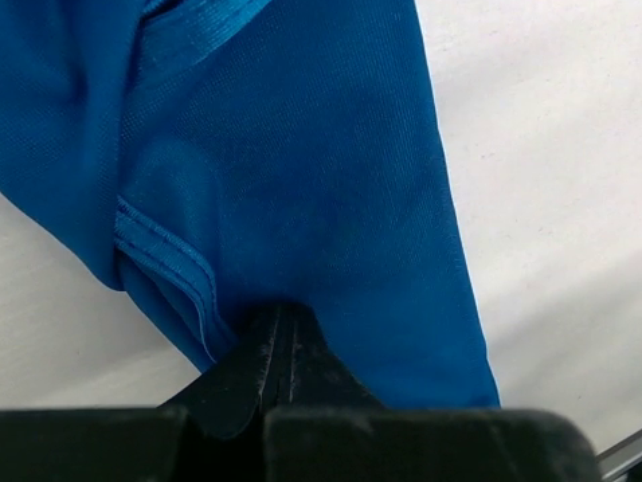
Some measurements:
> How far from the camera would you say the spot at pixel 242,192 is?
4.7 inches
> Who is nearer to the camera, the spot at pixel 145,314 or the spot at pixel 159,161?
the spot at pixel 159,161
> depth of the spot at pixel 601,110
6.7 inches
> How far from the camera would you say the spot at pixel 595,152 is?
7.1 inches
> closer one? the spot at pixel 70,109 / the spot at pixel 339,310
the spot at pixel 70,109
